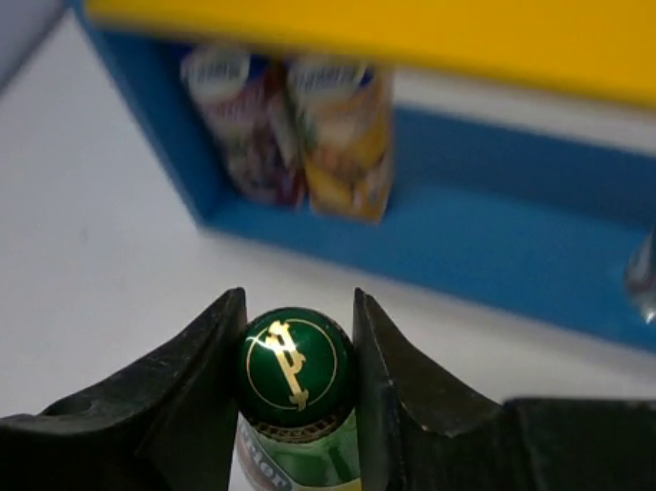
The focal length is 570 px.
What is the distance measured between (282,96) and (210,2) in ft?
0.41

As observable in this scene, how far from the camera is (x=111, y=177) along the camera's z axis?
59.9 centimetres

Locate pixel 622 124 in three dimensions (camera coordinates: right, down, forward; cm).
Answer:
(29.7, -12.2, 56.8)

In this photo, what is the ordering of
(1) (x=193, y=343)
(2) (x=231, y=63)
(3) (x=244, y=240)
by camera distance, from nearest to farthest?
(1) (x=193, y=343) → (2) (x=231, y=63) → (3) (x=244, y=240)

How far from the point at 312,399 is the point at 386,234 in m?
0.42

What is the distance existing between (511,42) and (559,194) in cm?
29.0

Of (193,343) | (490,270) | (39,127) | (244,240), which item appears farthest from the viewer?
(39,127)

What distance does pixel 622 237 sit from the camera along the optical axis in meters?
0.50

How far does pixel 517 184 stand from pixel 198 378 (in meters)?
0.49

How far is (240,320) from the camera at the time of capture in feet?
0.42

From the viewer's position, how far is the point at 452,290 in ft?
1.62

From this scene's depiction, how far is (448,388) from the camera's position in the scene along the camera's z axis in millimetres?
85

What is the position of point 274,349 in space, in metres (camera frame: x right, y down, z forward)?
(-0.011, 0.021, 0.114)

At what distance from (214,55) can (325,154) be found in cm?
11.8

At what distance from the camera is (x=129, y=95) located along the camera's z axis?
398 millimetres

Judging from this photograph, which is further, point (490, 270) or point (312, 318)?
point (490, 270)

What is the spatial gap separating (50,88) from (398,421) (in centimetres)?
72.7

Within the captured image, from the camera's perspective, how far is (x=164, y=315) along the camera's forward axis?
51.9cm

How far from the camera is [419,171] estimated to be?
55.4 cm

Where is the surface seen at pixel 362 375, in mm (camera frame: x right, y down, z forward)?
(5, 21, 90)

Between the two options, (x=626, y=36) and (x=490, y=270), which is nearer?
(x=626, y=36)

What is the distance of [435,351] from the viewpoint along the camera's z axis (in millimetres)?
482

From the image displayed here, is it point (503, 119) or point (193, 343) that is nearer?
point (193, 343)
